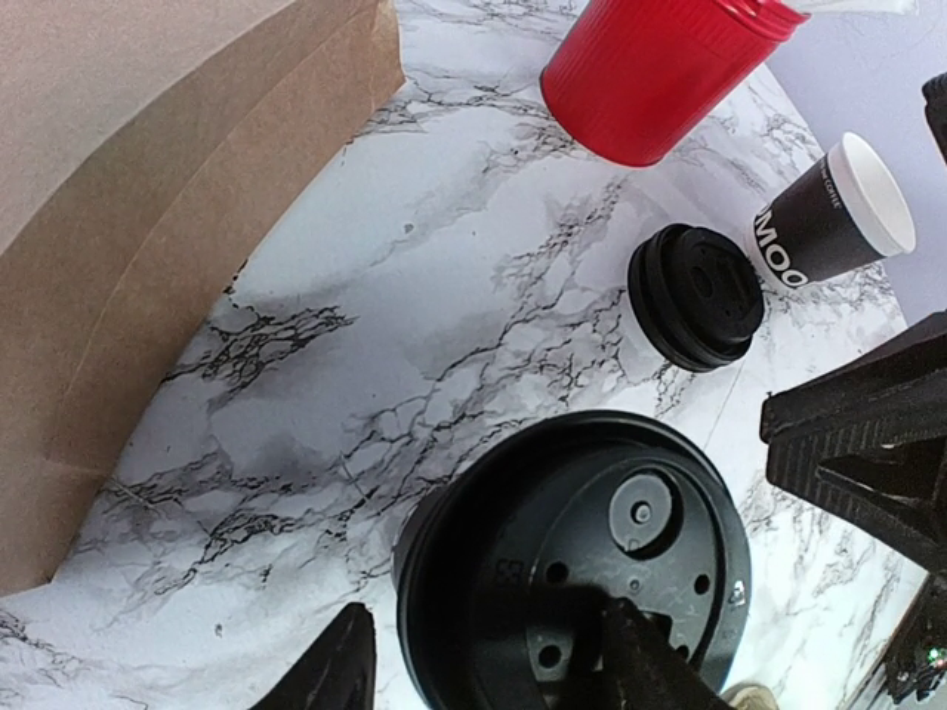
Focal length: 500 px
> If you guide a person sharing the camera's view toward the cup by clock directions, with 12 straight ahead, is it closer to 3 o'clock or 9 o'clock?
3 o'clock.
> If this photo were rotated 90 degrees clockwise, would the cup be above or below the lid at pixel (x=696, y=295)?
Below.
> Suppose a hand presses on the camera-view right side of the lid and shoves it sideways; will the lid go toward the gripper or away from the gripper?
Toward the gripper.
